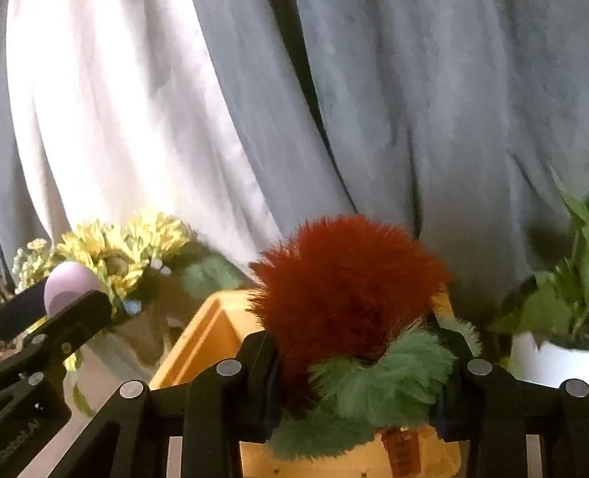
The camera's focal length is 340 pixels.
If you stretched a string from point <251, 180> straight to point <370, 370>, how long would it be?
Answer: 17.0 in
Which has the larger depth value, point <452, 287> or point <165, 430>?
Answer: point <452, 287>
Depth reading at point <322, 378>?
Answer: 3.3 in
Where along the depth axis is point <207, 373>, counting from the camera?
Answer: 3.2 in
please estimate depth for point <178, 10>
Answer: 15.0 in
So is point <251, 180> further from the camera than 30 in, would you say? Answer yes or no.
Answer: no
